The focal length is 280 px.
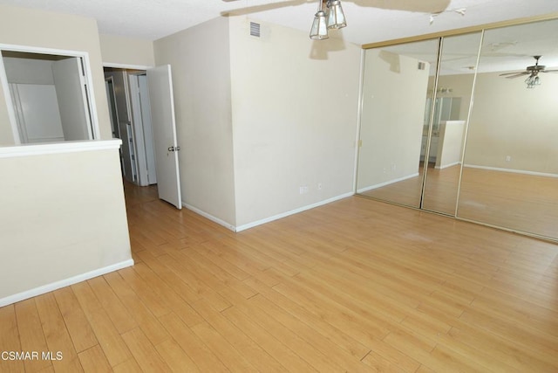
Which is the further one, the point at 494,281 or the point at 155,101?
the point at 155,101

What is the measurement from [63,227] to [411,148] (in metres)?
5.90

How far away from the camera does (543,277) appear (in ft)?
9.19

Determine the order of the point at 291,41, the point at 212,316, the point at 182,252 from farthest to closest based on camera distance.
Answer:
the point at 291,41
the point at 182,252
the point at 212,316

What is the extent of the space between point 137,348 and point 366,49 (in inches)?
209

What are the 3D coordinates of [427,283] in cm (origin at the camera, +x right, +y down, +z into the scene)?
(141, 92, 270)

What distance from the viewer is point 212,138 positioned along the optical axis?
3.84 metres

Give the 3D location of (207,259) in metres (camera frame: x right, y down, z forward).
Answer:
(-0.79, 0.80, 3.13)

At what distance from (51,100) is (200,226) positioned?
3997 millimetres

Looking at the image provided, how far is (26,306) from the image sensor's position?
2320 mm

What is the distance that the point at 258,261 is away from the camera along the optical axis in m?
3.08

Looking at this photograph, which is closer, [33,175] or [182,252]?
[33,175]

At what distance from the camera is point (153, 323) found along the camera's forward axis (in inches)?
84.5

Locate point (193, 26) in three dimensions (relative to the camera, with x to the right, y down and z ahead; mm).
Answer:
(-1127, -2095, 3719)

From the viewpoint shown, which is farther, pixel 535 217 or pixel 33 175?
pixel 535 217

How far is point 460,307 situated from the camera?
2361mm

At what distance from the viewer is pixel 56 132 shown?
5398 mm

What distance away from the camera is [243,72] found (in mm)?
3447

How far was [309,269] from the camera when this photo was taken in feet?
9.63

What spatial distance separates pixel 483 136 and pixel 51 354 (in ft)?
21.0

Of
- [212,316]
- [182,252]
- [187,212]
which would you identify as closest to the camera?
[212,316]

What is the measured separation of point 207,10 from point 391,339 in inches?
140

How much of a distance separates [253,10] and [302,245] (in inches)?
107
